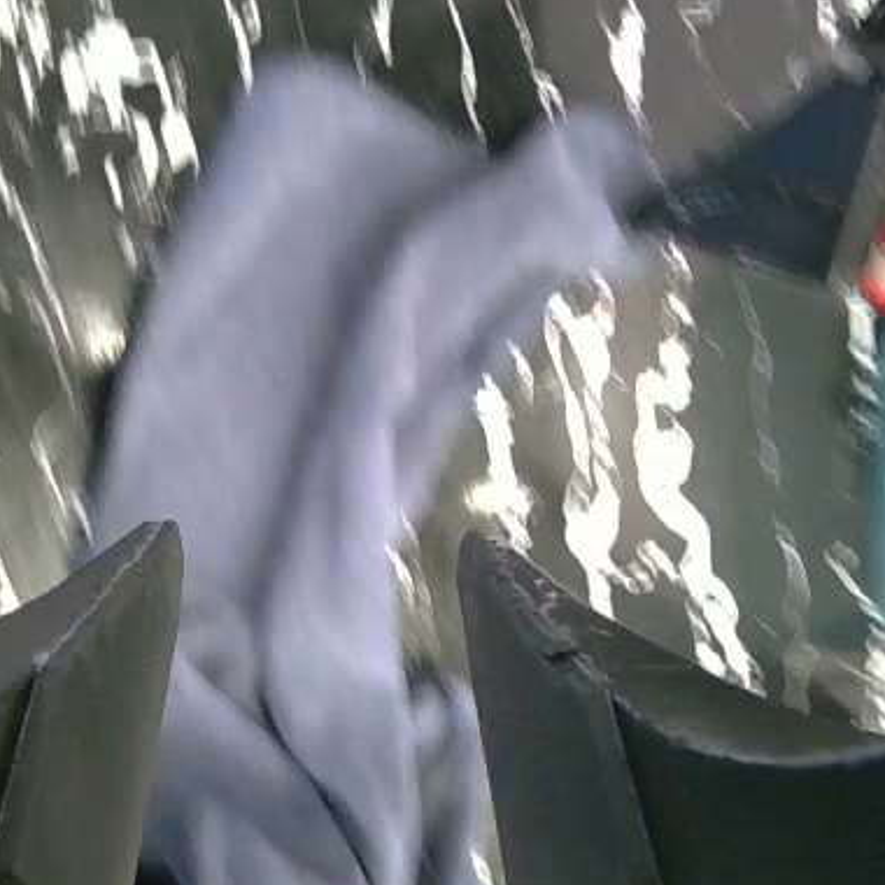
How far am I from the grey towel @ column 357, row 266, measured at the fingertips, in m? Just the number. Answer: 0.177
